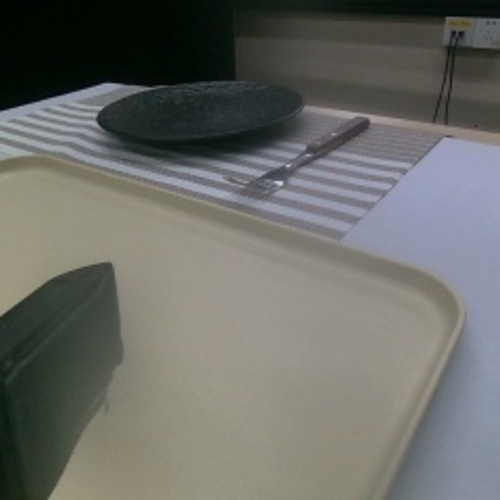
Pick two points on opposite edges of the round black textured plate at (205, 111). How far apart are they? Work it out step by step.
Physical span ~ 20.0 cm
Edges: (98, 121), (302, 103)
Apparent span = sqrt((302 - 98)**2 + (121 - 103)**2) = 205 px
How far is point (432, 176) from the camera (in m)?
0.352
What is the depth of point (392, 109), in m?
1.539
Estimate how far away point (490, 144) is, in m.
0.406
